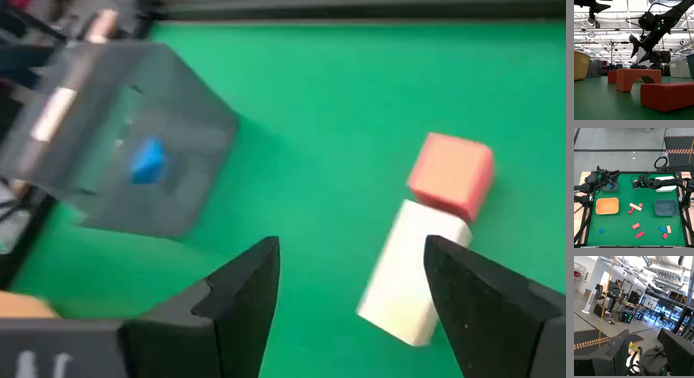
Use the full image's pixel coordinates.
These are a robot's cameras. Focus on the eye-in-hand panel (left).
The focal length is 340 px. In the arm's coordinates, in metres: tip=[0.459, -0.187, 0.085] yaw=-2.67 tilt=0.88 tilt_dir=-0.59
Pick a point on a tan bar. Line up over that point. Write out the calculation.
Tan bar: at (411, 275)
Where the gripper would land: (403, 270)
Error right in the picture: about 0.003 m
Error up in the picture: about -0.003 m
Picture right, in the arm's axes = (cos(yaw), sin(yaw)) = (cos(-2.67), sin(-2.67)) = (-0.891, -0.454)
Picture up, in the arm's axes = (-sin(yaw), cos(yaw)) = (0.454, -0.891)
Move = error right * picture right + error up * picture up = 0.003 * (-0.891, -0.454) + (-0.003) * (0.454, -0.891) = (-0.004, 0.001) m
Target = tip + move = (0.459, -0.187) + (-0.004, 0.001) = (0.455, -0.186) m
Length of the move = sqrt((-0.004)^2 + 0.001^2) = 0.004 m
Lined up before moving (within 0.02 m)? 0.004 < 0.02, so yes
